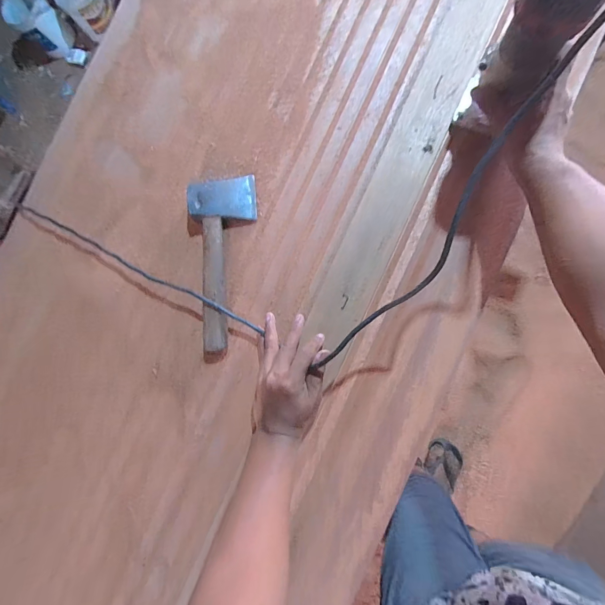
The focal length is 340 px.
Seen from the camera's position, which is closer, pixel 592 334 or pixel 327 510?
pixel 592 334

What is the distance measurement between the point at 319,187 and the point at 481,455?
3.493 feet

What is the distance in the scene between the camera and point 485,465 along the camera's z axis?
1119 millimetres

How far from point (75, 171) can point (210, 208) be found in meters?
0.277

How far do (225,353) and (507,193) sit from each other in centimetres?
47.5

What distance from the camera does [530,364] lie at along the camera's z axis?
110.3cm

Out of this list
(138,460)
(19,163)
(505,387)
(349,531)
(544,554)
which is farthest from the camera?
(19,163)

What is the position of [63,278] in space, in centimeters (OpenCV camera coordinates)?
(-41.4, -4.1, 59.6)

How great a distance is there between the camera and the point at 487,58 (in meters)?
0.430

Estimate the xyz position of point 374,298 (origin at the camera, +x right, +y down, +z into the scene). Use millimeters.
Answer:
(106, -6, 505)

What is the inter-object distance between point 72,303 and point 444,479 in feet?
3.781

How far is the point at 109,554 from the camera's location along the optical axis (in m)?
0.515

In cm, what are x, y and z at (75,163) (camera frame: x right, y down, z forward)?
(-40.0, -24.5, 60.6)

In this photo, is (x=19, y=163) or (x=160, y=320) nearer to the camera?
(x=160, y=320)

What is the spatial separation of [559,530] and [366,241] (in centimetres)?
109.0

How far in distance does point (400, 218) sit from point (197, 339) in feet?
1.193

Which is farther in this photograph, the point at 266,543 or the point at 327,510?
the point at 327,510

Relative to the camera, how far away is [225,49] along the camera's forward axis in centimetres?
57.2

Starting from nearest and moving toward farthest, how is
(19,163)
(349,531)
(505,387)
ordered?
(349,531) < (505,387) < (19,163)

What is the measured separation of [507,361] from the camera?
1.139 m

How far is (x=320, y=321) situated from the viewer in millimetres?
515

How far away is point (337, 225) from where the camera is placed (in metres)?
0.525

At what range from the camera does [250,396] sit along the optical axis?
521 mm
